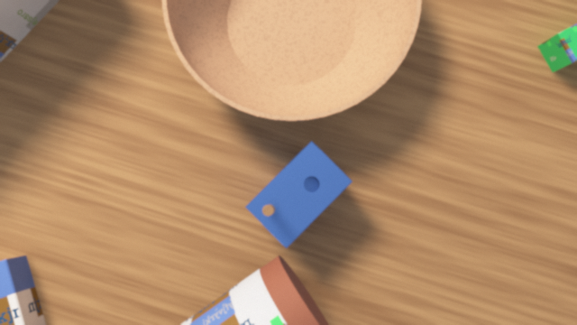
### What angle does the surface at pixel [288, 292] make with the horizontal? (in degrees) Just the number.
29

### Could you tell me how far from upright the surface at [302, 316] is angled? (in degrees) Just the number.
87

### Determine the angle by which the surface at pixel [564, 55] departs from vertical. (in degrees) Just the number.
1

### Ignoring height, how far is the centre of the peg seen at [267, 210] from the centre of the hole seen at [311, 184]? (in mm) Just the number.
31

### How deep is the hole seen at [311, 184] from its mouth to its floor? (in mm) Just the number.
11

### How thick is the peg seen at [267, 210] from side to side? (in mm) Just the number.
6

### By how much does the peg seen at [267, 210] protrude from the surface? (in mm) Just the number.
32

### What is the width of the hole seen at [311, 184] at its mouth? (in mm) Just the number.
10

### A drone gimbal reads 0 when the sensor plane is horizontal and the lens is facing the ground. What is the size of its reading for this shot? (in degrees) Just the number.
5

